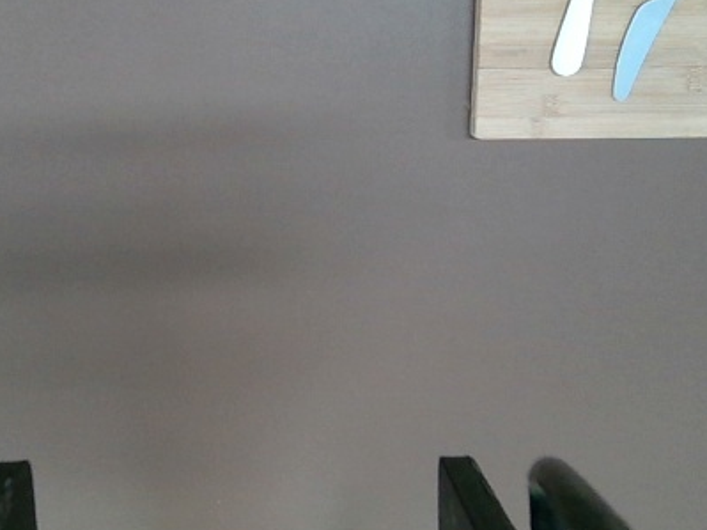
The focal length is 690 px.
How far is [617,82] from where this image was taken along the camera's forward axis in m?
0.537

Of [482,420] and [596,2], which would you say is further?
[482,420]

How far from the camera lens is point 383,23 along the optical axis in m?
0.521

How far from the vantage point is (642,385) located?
0.633 m

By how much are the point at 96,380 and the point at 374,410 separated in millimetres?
249

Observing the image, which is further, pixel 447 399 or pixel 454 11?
pixel 447 399

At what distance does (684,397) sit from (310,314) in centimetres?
33.7

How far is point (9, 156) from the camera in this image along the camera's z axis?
1.737ft

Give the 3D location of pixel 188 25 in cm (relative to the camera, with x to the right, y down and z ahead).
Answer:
(-12.7, -18.5, 50.9)

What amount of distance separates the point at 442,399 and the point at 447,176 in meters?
0.200

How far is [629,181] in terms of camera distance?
57.3cm

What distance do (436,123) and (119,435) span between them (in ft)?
1.285

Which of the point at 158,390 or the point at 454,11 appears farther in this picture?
the point at 158,390

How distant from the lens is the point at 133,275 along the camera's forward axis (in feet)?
1.865

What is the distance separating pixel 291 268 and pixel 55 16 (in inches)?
10.82

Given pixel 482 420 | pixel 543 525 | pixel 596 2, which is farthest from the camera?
pixel 482 420

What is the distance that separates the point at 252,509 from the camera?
648 millimetres

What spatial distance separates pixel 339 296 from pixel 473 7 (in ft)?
0.834

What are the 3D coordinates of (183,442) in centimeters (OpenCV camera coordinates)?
(-15.5, 16.1, 62.1)

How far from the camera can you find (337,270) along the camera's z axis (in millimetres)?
580

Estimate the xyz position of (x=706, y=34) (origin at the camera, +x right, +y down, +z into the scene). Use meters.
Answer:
(0.263, -0.174, 0.530)

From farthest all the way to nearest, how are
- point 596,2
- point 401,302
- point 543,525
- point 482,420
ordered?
1. point 482,420
2. point 401,302
3. point 596,2
4. point 543,525

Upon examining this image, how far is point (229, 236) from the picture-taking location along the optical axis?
56.4cm
